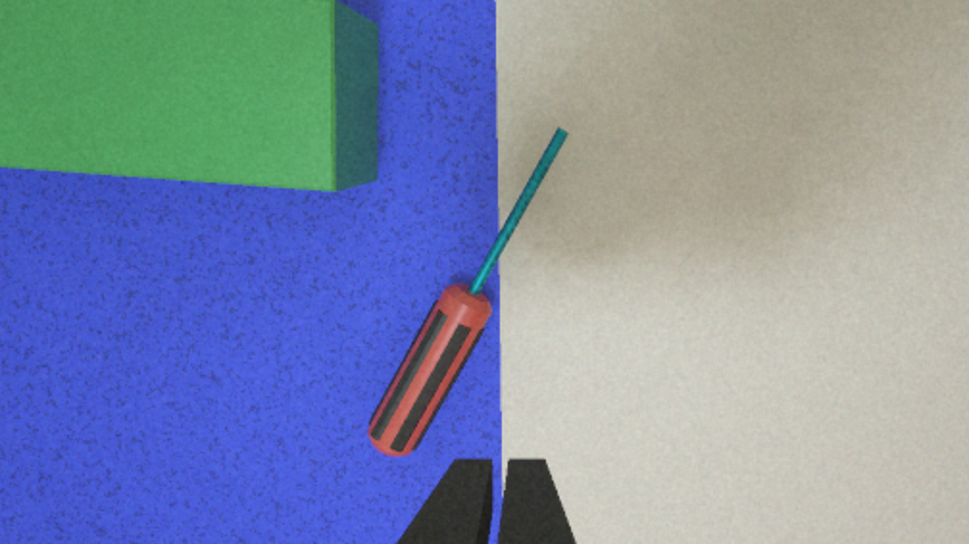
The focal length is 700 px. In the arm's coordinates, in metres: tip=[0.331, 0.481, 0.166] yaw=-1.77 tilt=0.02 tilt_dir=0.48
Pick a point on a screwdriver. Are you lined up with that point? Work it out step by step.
Screwdriver: pixel (445, 341)
Where the gripper would land: (528, 313)
Gap right in the image: about -0.029 m
Gap up in the image: about -0.006 m
Image right, in the arm's axes = (cos(yaw), sin(yaw)) = (cos(-1.77), sin(-1.77)) = (-0.198, -0.980)
Image up, in the arm's axes = (-sin(yaw), cos(yaw)) = (0.980, -0.198)
Move = gap right * image right + gap up * image up = -0.029 * (-0.198, -0.980) + (-0.006) * (0.980, -0.198) = (0.000, 0.030) m
New position = tip + move = (0.331, 0.481) + (0.000, 0.030) = (0.331, 0.511) m
Distance to move = sqrt(0.000^2 + 0.030^2) = 0.030 m
Lined up (within 0.02 m)? 0.030 >= 0.02, so no
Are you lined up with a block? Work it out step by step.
Block: pixel (156, 81)
Where the gripper would land: (528, 313)
Gap right in the image: about -0.104 m
Gap up in the image: about 0.082 m
Image right, in the arm's axes = (cos(yaw), sin(yaw)) = (cos(-1.77), sin(-1.77)) = (-0.198, -0.980)
Image up, in the arm's axes = (-sin(yaw), cos(yaw)) = (0.980, -0.198)
Move = gap right * image right + gap up * image up = -0.104 * (-0.198, -0.980) + 0.082 * (0.980, -0.198) = (0.101, 0.086) m
New position = tip + move = (0.331, 0.481) + (0.101, 0.086) = (0.432, 0.567) m
Distance to move = sqrt(0.101^2 + 0.086^2) = 0.133 m
Lined up (within 0.02 m)? 0.133 >= 0.02, so no
